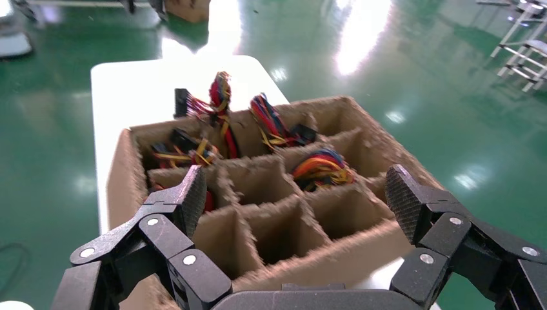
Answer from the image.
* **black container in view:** 0
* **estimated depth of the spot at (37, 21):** 207.9 centimetres
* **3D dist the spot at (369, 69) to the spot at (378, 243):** 253.0 centimetres
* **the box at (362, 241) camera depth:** 32.4 centimetres
